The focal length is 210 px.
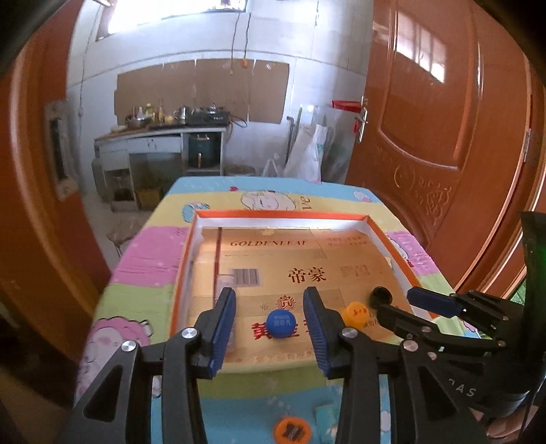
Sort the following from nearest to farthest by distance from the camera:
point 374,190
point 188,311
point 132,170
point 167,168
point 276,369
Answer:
1. point 276,369
2. point 188,311
3. point 374,190
4. point 132,170
5. point 167,168

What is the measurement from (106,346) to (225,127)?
1529mm

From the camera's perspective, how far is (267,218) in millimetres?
327

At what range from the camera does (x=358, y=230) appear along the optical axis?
355mm

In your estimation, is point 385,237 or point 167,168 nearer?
point 385,237

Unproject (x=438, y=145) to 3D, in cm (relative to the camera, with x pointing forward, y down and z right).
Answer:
(46.3, -30.1, 54.2)

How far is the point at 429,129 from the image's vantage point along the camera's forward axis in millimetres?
486

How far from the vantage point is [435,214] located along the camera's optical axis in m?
0.523

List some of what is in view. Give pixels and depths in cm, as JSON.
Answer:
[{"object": "round blue plastic bottle cap", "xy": [281, 322], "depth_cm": 19.2}]

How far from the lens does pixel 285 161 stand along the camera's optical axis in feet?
6.484

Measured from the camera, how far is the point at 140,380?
52 millimetres

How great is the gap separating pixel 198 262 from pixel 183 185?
0.278 metres

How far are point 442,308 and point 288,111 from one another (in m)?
2.098

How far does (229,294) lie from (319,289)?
158mm

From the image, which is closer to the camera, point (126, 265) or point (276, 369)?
point (276, 369)

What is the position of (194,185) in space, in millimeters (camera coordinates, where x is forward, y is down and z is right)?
(457, -124, -180)

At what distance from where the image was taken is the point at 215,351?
72 mm

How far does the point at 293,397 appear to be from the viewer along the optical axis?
144 millimetres
